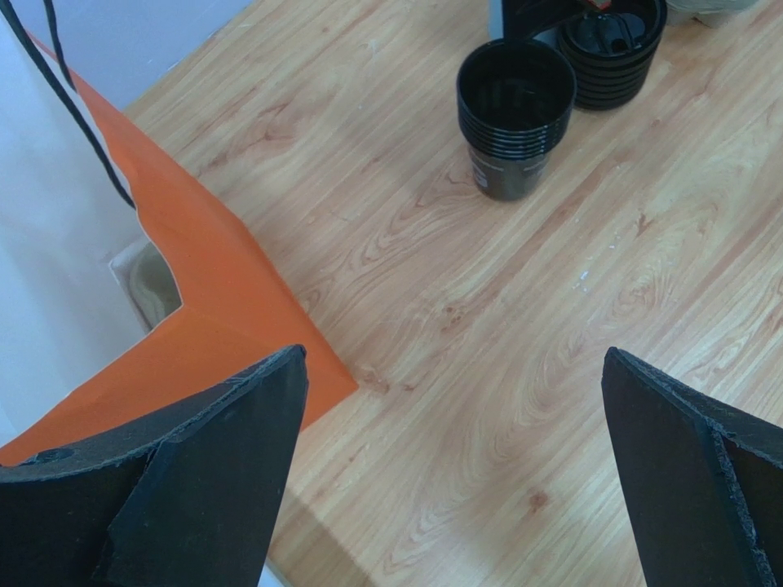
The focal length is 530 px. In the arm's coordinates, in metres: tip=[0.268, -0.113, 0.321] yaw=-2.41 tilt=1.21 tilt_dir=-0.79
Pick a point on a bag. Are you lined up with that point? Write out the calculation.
Bag: at (99, 316)
Going straight down, the gripper lands at: (493, 442)
Gap right in the picture ≈ -0.292 m
Gap up in the picture ≈ 0.082 m
Picture right, in the arm's axes = (cos(yaw), sin(yaw)) = (cos(-2.41), sin(-2.41)) = (-0.744, -0.668)
Picture up, in the arm's axes = (-sin(yaw), cos(yaw)) = (0.668, -0.744)
Move = gap right × picture right + gap up × picture up = -0.292 × (-0.744, -0.668) + 0.082 × (0.668, -0.744) = (0.272, 0.134) m
Goal = tip + move = (0.268, -0.113) + (0.272, 0.134) = (0.540, 0.021) m
Distance to move = √(0.272² + 0.134²) = 0.303 m
Lined up (within 0.02 m)? 0.303 ≥ 0.02, so no
